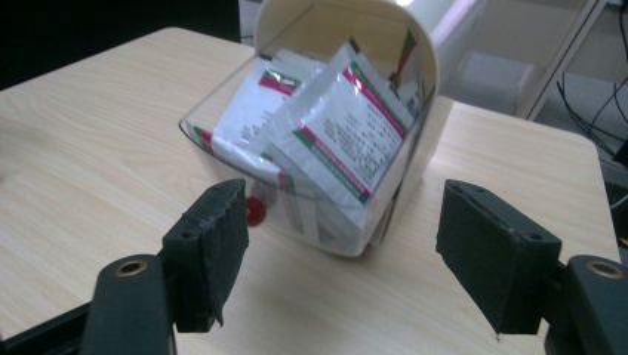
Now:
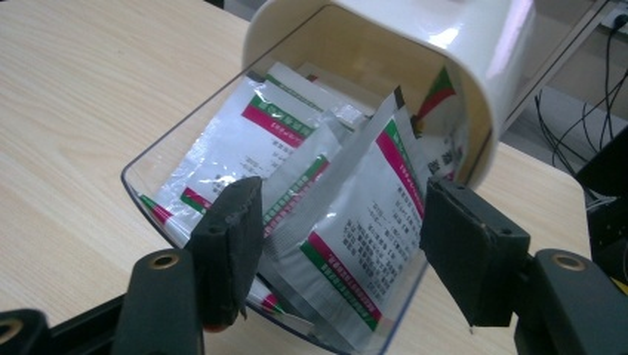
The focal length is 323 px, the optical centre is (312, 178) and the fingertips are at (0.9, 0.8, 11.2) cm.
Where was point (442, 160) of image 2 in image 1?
[416, 97]
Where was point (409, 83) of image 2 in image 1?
[389, 55]
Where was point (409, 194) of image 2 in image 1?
[383, 109]
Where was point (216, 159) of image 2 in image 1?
[242, 116]
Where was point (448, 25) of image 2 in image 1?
out of view
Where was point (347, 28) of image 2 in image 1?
[335, 19]
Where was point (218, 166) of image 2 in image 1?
[244, 120]
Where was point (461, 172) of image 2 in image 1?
[421, 106]
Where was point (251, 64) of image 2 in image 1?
[261, 49]
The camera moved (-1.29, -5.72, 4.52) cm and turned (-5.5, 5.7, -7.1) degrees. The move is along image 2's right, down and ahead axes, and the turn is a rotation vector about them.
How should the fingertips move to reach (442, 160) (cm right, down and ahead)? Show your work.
Same point in image 1: (416, 97)
Lens distortion: small
Without the rotation = (416, 97) rotated by (5.5, -5.7, 7.1) degrees = (395, 78)
Disparity in y = 78 - 160 = -82 px
Pixels from centre = 78 - 178 = -100 px
Depth = (focal length * move down - pixels from centre * move ahead) / disparity = (323 * (-5.72) - (-100) * 4.52) / (-82) = (-1847.56 - (-452)) / (-82) = -1395.56 / (-82) = 17.0 cm
Right of the camera = (x - centre x) * depth / focal length = (442 - 312) * 17.0 / 323 = 6.8 cm
Down from the camera = (y - centre y) * depth / focal length = (160 - 178) * 17.0 / 323 = -0.9 cm
Offset = (right, down, depth) - fingertips = (6.8, -0.9, 17.0) - (0.9, 0.8, 11.2) = (5.9, -1.7, 5.8) cm
If I closed now, would that point be between the fingertips? no
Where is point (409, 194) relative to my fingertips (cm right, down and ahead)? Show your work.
Same point in image 1: (383, 109)
Lens distortion: small
Without the rotation = (383, 109) rotated by (5.5, -5.7, 7.1) degrees = (361, 85)
Disparity in y = 85 - 194 = -109 px
Pixels from centre = 85 - 178 = -93 px
Depth = (focal length * move down - pixels from centre * move ahead) / disparity = (323 * (-5.72) - (-93) * 4.52) / (-109) = (-1847.56 - (-420.36)) / (-109) = -1427.2 / (-109) = 13.1 cm
Right of the camera = (x - centre x) * depth / focal length = (409 - 312) * 13.1 / 323 = 3.9 cm
Down from the camera = (y - centre y) * depth / focal length = (194 - 178) * 13.1 / 323 = 0.6 cm
Offset = (right, down, depth) - fingertips = (3.9, 0.6, 13.1) - (0.9, 0.8, 11.2) = (3.0, -0.2, 1.9) cm
If I closed now, would that point be between the fingertips? no
